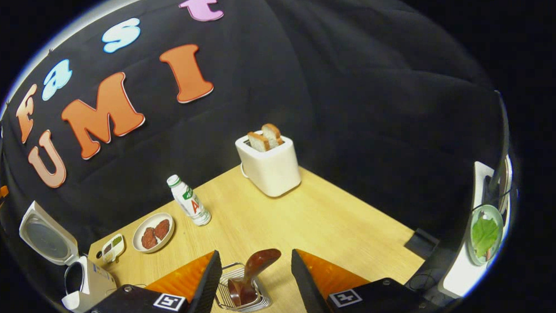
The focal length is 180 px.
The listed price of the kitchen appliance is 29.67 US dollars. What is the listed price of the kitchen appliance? 29.67 US dollars
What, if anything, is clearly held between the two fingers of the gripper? Nothing is clearly held
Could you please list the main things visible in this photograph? The view includes a toaster with bread, a bottle, dishes of food, a wire rack with a brown object, colourful letters, a dark cloth backdrop and a wooden table.
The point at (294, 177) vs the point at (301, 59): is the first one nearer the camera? Yes.
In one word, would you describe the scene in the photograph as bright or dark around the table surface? Bright
